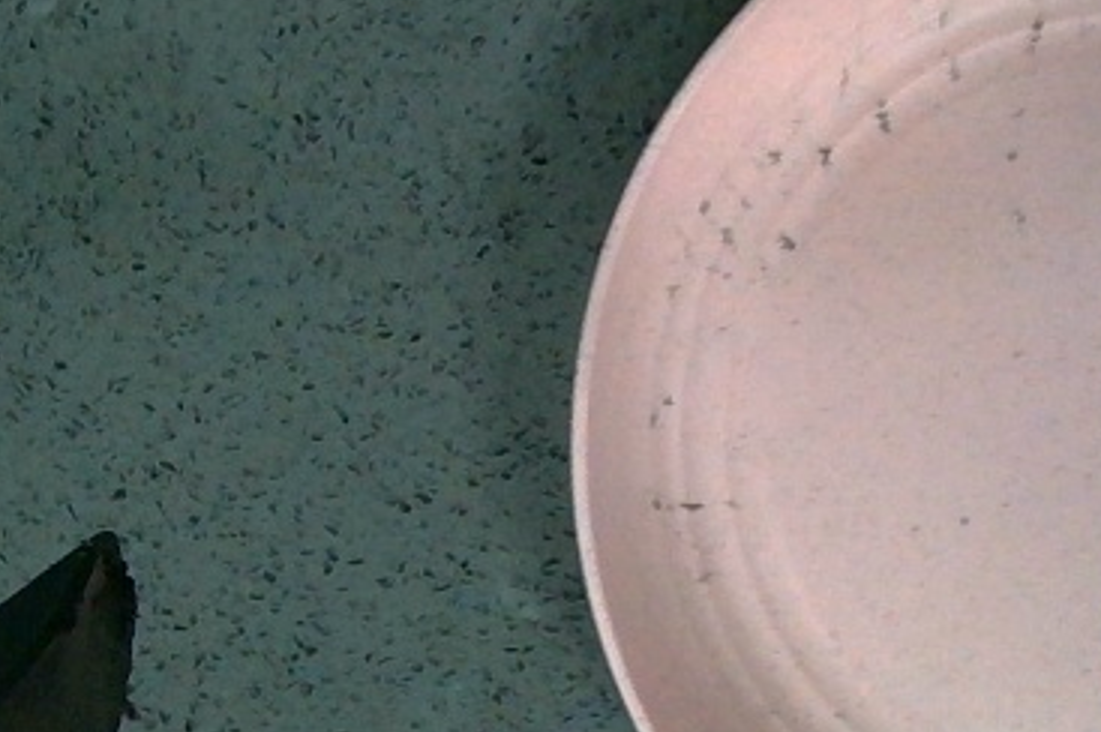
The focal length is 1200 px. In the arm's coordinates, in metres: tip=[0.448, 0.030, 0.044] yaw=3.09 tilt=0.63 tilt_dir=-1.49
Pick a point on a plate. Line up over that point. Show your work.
Plate: pixel (1039, 244)
Going straight down, the gripper lands at: (611, 517)
Gap right in the image ≈ 0.083 m
Gap up in the image ≈ 0.053 m
Image right, in the arm's axes = (cos(yaw), sin(yaw)) = (cos(3.09), sin(3.09)) = (-0.999, 0.052)
Image up, in the arm's axes = (-sin(yaw), cos(yaw)) = (-0.052, -0.999)
Move = gap right × image right + gap up × image up = 0.083 × (-0.999, 0.052) + 0.053 × (-0.052, -0.999) = (-0.086, -0.049) m
Target = tip + move = (0.448, 0.030) + (-0.086, -0.049) = (0.362, -0.019) m
Distance to move = √((-0.086)² + (-0.049)²) = 0.099 m
Lined up before moving (within 0.02 m)? 0.099 ≥ 0.02, so no
